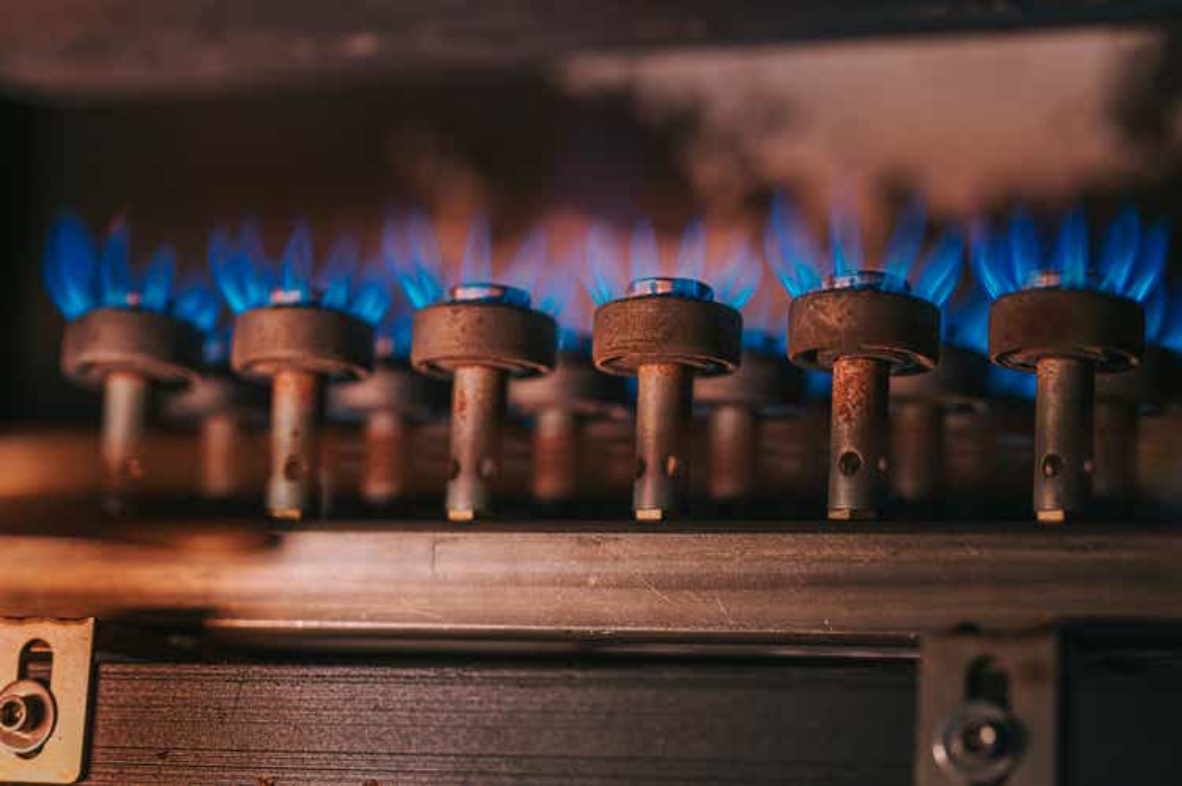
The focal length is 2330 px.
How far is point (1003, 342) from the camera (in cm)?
40.7
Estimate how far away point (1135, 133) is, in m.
0.586
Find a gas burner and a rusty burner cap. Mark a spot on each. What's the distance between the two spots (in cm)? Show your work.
Gas burner: at (861, 336), depth ≈ 40.5 cm
Rusty burner cap: at (1066, 328), depth ≈ 40.1 cm
Offset across the image ≈ 3.5 cm
Depth offset = 40.5 - 40.1 = 0.4 cm
Total distance = √(offset across the image² + depth offset²) = √(3.5² + 0.4²) = 3.5 cm
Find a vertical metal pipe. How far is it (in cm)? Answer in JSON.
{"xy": [1063, 437], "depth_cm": 40.7}
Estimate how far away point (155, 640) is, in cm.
40.8
